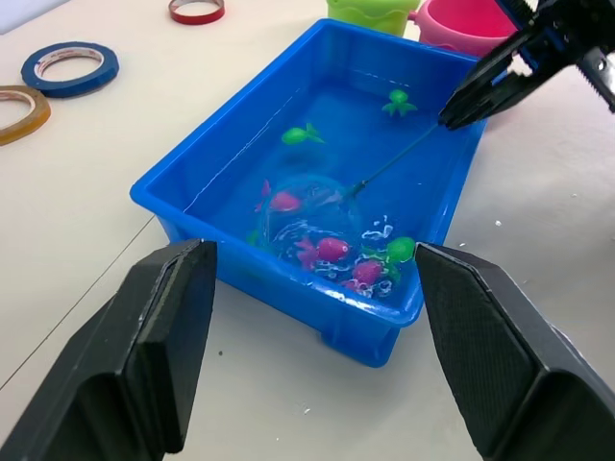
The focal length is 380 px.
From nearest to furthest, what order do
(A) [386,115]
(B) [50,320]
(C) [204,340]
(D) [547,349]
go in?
(D) [547,349], (C) [204,340], (B) [50,320], (A) [386,115]

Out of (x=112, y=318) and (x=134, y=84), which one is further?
(x=134, y=84)

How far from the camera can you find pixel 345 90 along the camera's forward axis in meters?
0.421

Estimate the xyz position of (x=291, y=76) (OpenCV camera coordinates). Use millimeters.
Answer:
(-14, -144, 351)

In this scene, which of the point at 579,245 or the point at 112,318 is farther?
the point at 579,245

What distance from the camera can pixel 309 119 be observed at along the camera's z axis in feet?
1.257

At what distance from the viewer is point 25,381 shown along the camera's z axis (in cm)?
23.5

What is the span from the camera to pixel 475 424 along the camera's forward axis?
69mm

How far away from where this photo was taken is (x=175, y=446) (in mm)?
66

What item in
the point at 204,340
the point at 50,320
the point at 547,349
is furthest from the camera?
the point at 50,320

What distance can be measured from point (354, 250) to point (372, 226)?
29 millimetres

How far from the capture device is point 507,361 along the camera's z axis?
0.060 meters

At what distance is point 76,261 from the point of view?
290 millimetres

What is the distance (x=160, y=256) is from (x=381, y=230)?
0.748ft

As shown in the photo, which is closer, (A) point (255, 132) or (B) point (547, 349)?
(B) point (547, 349)

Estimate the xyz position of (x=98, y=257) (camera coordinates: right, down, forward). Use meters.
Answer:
(-0.161, 0.022, 0.290)

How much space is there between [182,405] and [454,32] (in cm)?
40.7

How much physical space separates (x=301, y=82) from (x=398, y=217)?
0.572 feet

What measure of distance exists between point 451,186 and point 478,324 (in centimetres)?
19.7

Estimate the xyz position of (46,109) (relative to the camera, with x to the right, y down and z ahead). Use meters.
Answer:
(-0.279, -0.129, 0.400)

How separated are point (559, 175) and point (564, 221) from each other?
0.063 meters

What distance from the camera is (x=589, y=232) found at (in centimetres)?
33.6

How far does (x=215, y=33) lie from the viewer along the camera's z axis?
20.89 inches
